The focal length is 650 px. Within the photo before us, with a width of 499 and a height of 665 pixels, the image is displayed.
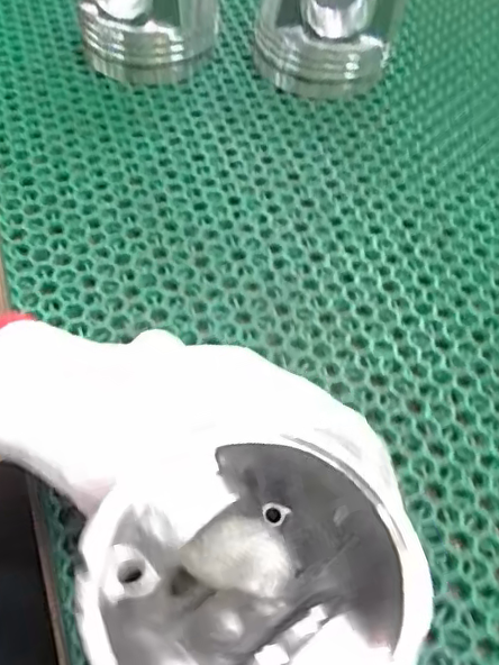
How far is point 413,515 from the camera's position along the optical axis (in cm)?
28.5

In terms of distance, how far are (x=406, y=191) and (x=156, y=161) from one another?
15.3 centimetres

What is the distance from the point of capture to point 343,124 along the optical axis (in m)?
0.44

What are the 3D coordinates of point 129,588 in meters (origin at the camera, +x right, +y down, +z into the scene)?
(-0.035, 0.074, 0.180)

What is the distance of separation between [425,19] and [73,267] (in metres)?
0.35

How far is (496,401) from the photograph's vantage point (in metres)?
0.32

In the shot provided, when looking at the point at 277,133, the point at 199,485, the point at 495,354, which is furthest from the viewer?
the point at 277,133

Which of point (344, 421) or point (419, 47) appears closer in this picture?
point (344, 421)

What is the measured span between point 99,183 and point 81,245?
5.1 cm

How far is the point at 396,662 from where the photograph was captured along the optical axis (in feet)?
0.55

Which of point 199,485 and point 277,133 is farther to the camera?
point 277,133

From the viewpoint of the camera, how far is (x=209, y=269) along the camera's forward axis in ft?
1.16

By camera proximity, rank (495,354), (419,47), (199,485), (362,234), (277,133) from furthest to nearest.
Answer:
(419,47) > (277,133) > (362,234) > (495,354) > (199,485)

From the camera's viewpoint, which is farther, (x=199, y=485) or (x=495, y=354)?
(x=495, y=354)

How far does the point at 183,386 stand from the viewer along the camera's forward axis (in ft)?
0.73

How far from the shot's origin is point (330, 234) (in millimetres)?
379

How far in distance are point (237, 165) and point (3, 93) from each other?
16.1 cm

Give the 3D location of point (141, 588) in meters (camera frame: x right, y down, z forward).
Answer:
(-0.032, 0.074, 0.181)

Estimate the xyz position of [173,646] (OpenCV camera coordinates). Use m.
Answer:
(-0.026, 0.105, 0.208)

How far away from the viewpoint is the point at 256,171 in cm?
40.6

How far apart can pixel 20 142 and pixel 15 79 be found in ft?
0.22

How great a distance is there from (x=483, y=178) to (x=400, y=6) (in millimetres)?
118

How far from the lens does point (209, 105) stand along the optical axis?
43.9 cm
